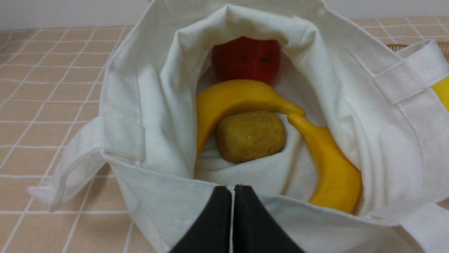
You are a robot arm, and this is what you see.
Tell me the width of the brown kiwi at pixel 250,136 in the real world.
About 46 mm
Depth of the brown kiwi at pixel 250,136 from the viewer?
About 291 mm
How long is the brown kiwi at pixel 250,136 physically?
About 68 mm
